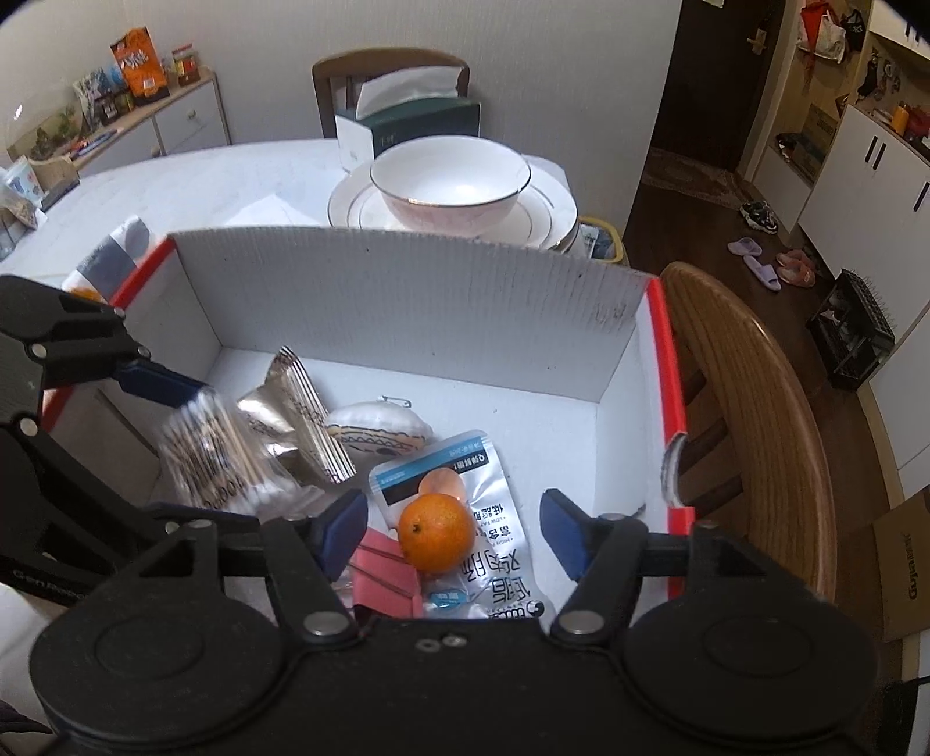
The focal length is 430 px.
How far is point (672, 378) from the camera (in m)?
0.15
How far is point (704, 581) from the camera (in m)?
0.06
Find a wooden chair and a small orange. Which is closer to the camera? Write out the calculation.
Wooden chair: at (750, 407), depth: about 28.4 cm
Small orange: at (436, 532), depth: about 18.1 cm
Depths: 18.1 < 28.4
Closer to the camera: small orange
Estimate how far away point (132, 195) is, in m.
0.47
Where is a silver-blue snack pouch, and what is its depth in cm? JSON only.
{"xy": [502, 535], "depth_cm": 21.7}
